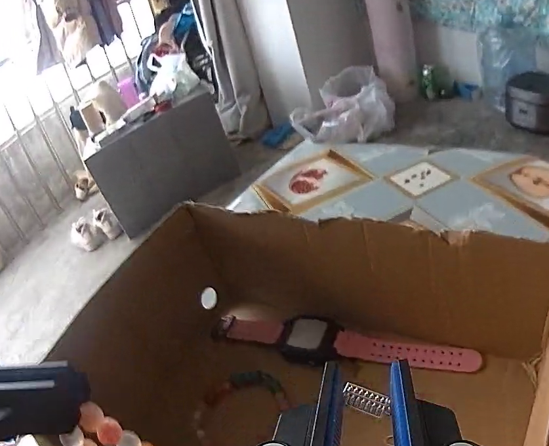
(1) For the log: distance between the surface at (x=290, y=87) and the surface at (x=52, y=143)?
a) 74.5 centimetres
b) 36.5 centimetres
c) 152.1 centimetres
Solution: c
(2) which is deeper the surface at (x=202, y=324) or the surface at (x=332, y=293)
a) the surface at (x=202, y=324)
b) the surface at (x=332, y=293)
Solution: a
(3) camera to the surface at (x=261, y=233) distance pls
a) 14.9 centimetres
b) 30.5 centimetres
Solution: b
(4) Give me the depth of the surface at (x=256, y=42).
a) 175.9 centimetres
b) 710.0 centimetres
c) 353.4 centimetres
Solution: a
